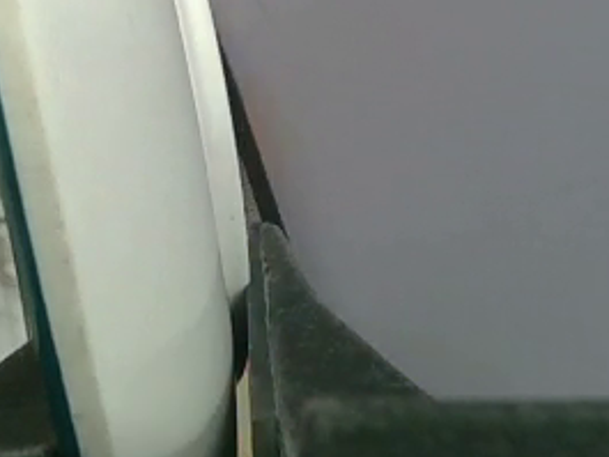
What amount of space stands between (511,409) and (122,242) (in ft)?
0.155

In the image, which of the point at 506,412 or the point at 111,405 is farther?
the point at 111,405

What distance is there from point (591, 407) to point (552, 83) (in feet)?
1.417

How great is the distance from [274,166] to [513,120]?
0.217m

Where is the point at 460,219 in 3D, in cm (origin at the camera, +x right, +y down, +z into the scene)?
(8.5, -0.6, 50.5)

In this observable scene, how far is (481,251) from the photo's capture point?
49.5cm

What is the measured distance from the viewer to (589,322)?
44.4 cm

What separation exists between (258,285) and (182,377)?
29 mm

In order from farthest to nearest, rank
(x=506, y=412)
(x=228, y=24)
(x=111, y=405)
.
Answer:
1. (x=228, y=24)
2. (x=111, y=405)
3. (x=506, y=412)

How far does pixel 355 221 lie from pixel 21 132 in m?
0.513

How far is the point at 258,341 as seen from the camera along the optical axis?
9.7cm

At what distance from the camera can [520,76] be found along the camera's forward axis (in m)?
0.461

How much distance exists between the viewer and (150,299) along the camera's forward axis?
3.19 inches

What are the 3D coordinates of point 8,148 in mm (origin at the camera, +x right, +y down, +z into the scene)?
(-22, -6, 66)

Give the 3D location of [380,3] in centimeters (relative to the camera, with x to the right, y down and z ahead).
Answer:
(4.6, -13.7, 54.0)

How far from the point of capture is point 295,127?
62.1 cm

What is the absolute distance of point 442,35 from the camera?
1.648 ft

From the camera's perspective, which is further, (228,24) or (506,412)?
(228,24)

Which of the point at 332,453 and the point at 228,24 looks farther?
the point at 228,24

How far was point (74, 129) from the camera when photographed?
7.0 centimetres

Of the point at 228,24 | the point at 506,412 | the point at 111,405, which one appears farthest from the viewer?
the point at 228,24

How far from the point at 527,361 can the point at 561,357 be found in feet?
0.073

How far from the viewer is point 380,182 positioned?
55.5cm
